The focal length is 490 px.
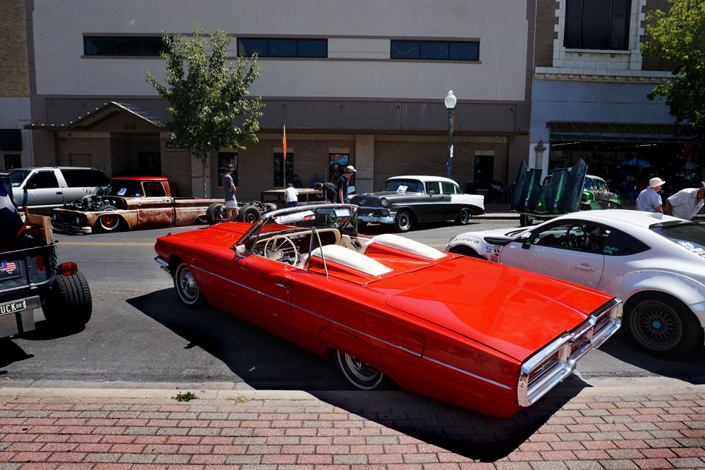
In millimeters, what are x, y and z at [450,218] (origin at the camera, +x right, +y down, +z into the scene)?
(3084, -534, 15461)

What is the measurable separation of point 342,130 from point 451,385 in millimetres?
20366

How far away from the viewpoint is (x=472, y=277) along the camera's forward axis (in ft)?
14.9

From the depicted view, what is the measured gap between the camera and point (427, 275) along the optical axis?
4570mm

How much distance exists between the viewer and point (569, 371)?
3.58 metres

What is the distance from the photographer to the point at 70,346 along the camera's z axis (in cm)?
522

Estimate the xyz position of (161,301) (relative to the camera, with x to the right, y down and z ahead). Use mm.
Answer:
(-2647, 926, 6770)

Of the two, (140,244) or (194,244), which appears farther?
(140,244)

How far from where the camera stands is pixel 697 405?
12.9 ft

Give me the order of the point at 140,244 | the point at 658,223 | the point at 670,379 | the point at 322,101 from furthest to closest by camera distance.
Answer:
the point at 322,101, the point at 140,244, the point at 658,223, the point at 670,379

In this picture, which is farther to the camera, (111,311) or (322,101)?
(322,101)

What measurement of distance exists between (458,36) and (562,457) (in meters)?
23.3

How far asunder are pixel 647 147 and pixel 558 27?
7459 millimetres

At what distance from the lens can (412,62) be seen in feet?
76.5

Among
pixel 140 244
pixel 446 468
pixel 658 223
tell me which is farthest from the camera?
pixel 140 244

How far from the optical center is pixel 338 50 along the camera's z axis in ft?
76.6

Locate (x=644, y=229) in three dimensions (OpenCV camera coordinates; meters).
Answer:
(3.18, -0.06, 5.34)

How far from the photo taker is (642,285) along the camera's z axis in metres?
4.99

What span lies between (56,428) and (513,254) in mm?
5195

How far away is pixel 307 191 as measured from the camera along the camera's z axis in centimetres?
1722

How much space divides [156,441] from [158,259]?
3.55 meters

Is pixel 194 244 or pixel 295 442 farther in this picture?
pixel 194 244

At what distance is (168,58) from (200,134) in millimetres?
3194
